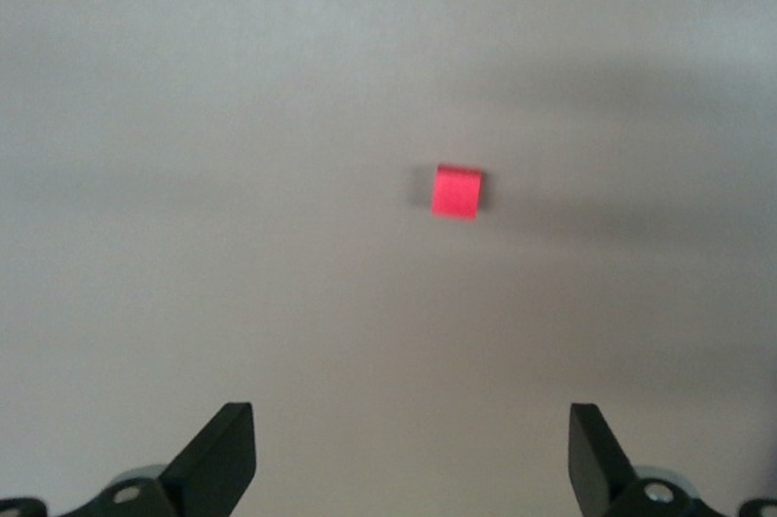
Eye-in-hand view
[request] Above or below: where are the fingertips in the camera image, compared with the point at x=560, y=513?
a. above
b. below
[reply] a
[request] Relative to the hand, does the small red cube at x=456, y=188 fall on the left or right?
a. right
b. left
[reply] a
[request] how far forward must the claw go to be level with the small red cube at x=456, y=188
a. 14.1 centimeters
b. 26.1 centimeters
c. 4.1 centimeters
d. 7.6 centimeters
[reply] b
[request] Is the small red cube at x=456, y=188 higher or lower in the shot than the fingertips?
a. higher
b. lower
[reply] a
